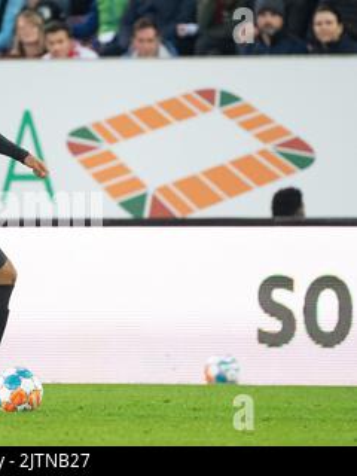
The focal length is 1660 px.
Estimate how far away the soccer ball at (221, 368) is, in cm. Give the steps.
Edges: (203, 370), (240, 370)
Actual span ~ 24.7 cm
Span in pixels = 240 - 203 = 37 px
Distance from the camera = focal length * actual span / span in pixels = 1660 * 24.7 / 37 = 1108.2 cm
